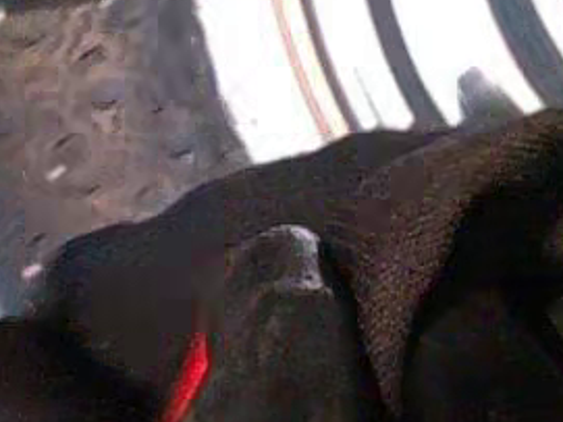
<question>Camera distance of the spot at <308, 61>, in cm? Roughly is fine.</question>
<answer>43 centimetres</answer>
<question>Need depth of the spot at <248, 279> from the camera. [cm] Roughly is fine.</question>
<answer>7 centimetres</answer>
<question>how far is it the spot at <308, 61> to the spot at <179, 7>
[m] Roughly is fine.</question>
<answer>0.07 metres</answer>
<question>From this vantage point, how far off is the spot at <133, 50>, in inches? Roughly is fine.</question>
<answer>16 inches</answer>
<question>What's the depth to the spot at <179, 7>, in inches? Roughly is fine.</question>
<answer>16 inches</answer>
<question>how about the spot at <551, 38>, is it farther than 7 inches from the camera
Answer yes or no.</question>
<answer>yes</answer>
